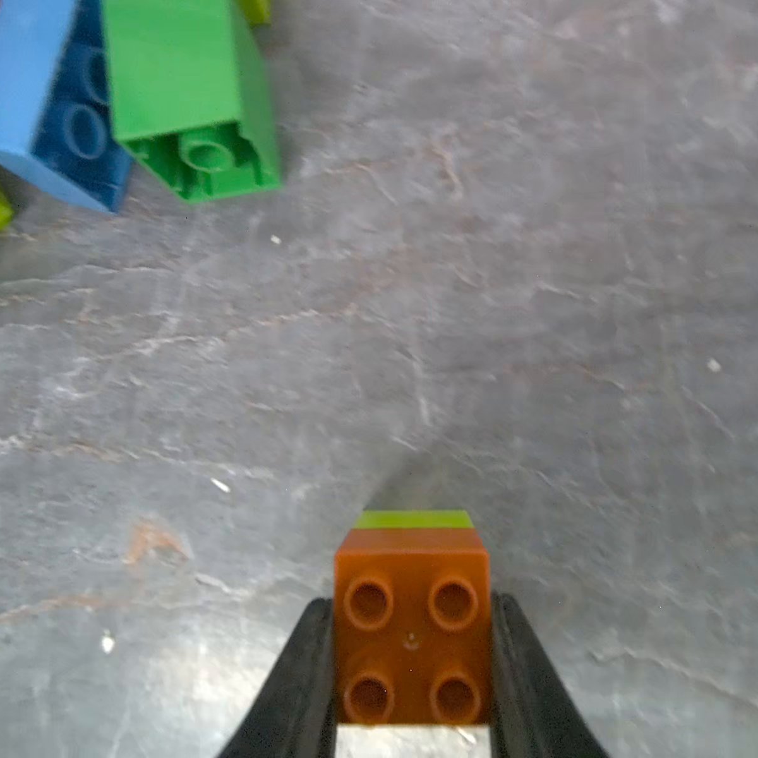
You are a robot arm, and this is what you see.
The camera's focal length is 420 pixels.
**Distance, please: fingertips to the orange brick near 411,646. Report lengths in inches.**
0.6

